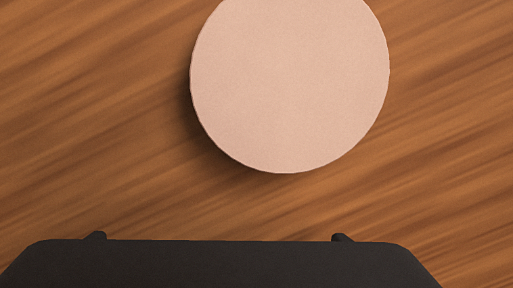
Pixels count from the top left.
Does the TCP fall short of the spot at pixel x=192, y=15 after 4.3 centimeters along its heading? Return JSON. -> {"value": false}
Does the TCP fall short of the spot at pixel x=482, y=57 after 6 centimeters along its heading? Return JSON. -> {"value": false}
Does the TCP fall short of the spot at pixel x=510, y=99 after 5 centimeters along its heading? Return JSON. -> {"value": false}
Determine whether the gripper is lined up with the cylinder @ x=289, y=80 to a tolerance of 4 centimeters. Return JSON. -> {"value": false}
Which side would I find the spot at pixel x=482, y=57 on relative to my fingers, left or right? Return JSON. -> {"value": "right"}
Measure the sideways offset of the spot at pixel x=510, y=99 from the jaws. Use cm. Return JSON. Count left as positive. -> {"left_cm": -10.4}
